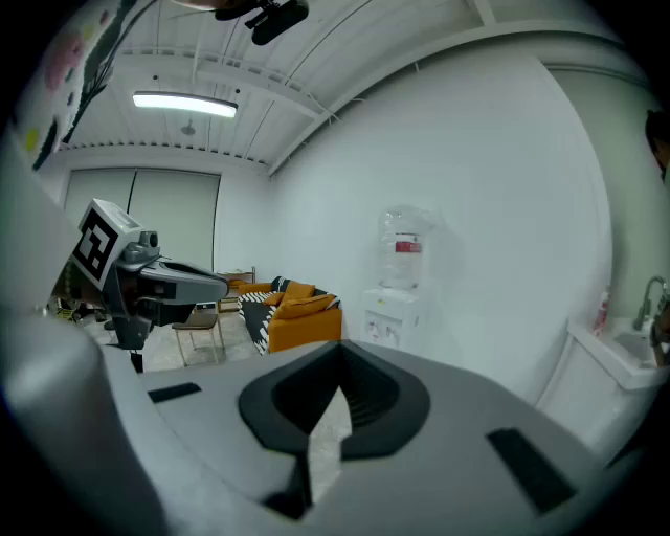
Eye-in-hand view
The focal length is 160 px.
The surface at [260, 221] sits 289.8 cm from the camera.
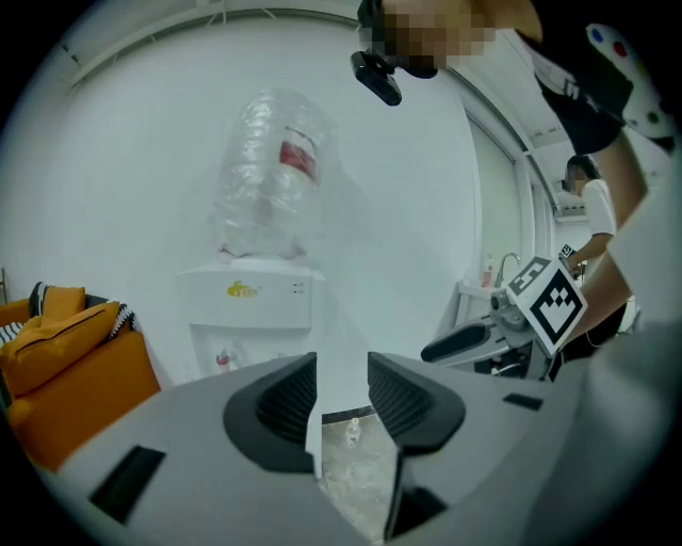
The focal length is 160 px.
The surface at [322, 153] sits 38.8 cm from the camera.
